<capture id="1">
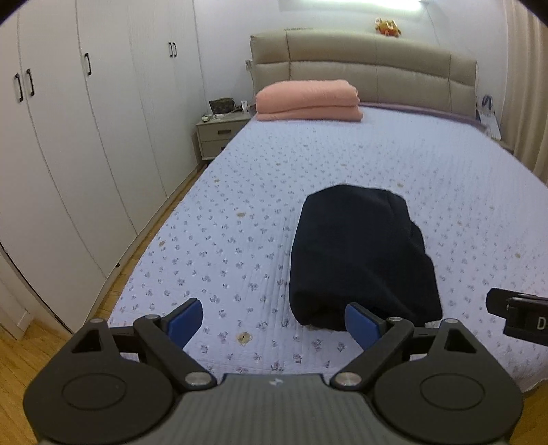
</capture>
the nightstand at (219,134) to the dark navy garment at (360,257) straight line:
181 cm
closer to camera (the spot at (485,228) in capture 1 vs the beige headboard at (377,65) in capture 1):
the spot at (485,228) in capture 1
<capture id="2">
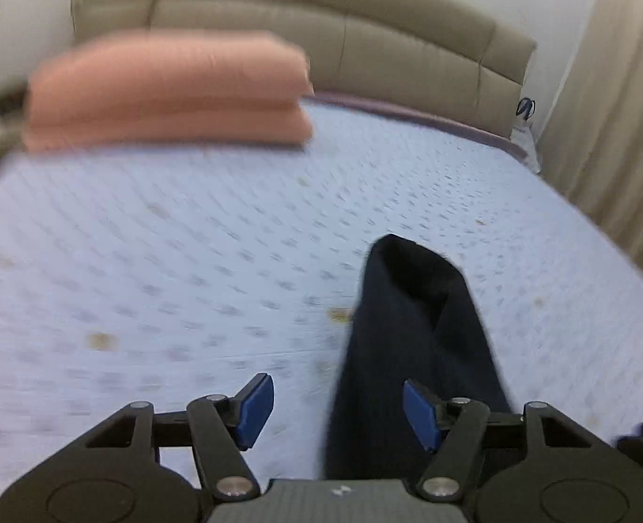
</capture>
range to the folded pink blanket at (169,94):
55 cm
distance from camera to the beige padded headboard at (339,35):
105 cm
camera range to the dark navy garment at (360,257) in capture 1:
38 cm
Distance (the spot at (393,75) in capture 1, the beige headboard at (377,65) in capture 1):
15 cm
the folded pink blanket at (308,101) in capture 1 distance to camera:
127 cm
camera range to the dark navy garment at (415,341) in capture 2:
26 cm
